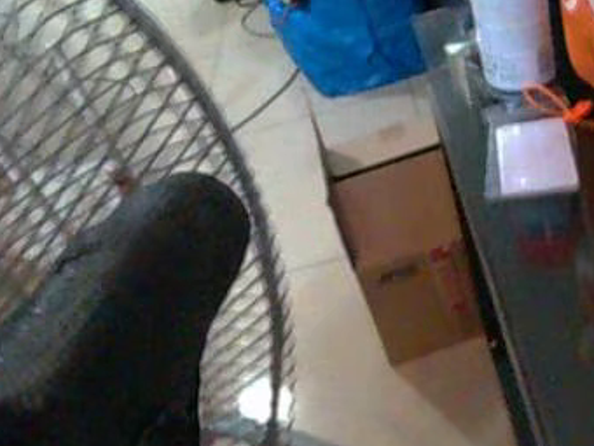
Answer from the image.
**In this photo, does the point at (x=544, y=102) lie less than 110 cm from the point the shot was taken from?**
Yes.

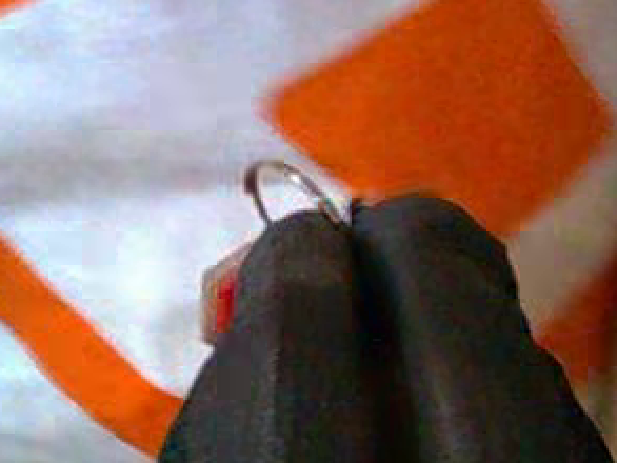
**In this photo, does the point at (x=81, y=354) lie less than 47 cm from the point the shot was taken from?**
Yes.

